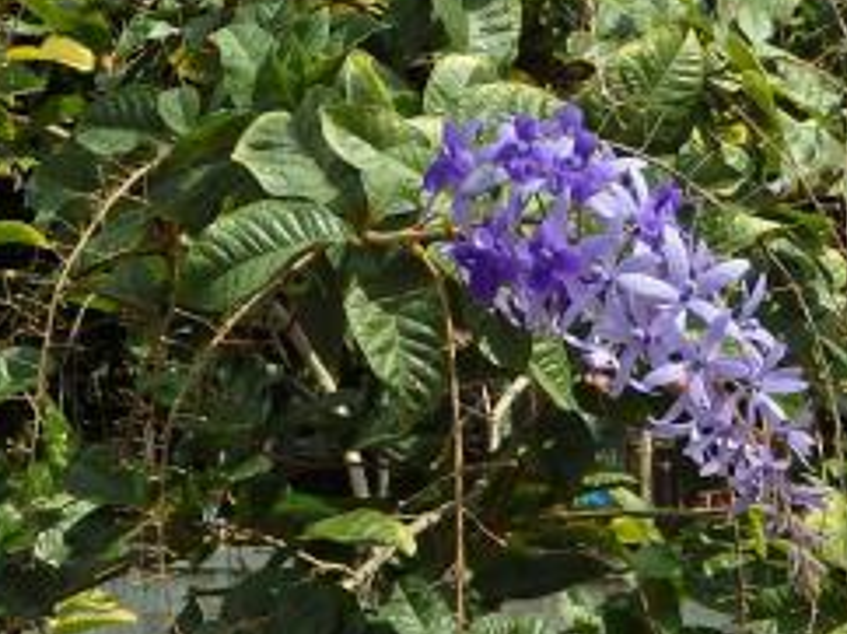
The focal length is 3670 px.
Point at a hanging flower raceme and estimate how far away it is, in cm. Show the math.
Pixel: (631, 295)
Edge pixels: (456, 124), (817, 502)
Span in pixels = √((817 − 456)² + (502 − 124)²) = 523 px
True span ≈ 28.9 cm
Distance from the camera = focal length × true span / span in pixels = 3670 × 28.9 / 523 = 202.8 cm
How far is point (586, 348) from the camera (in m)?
2.044
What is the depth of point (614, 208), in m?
2.013
